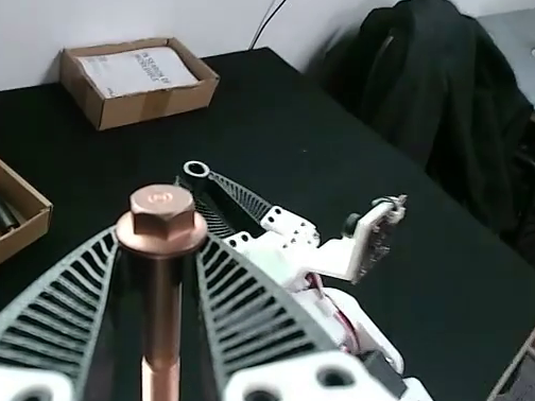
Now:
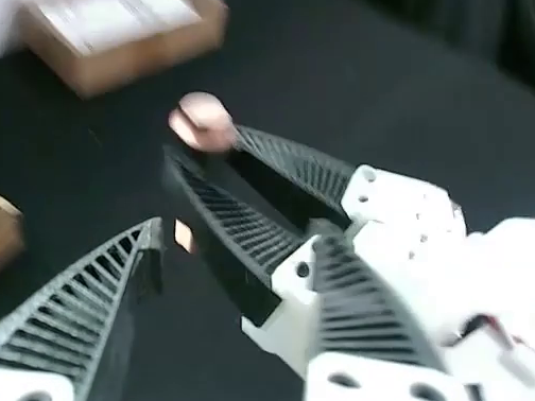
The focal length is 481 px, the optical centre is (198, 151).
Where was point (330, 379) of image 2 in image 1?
on the gripper
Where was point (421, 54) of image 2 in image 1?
[364, 139]
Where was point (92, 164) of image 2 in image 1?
[99, 181]
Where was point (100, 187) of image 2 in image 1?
[103, 199]
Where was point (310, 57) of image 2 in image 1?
[276, 127]
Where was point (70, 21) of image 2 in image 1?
[99, 70]
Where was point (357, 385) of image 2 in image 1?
on the gripper
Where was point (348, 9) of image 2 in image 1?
[314, 92]
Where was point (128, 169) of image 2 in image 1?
[125, 189]
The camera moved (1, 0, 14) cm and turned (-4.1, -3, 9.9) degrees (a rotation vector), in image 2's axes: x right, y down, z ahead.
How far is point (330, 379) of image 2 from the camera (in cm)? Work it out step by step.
Match in image 1: it moves with the camera, so can't triangulate
Depth by eye: about 7.4 cm
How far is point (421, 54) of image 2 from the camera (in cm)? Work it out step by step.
Match in image 1: (364, 139)
Lens distortion: small
With the camera's turn undone = (364, 139) rotated by (4.1, 3, -9.9) degrees = (386, 73)
Disparity in x = 386 - 421 = -35 px
Pixels from centre = 386 - 198 = 188 px
Depth = (focal length * move right - pixels from centre * move ahead) / disparity = (481 * 1 - 188 * 14) / (-35) = (481 - 2632) / (-35) = -2151 / (-35) = 61.5 cm
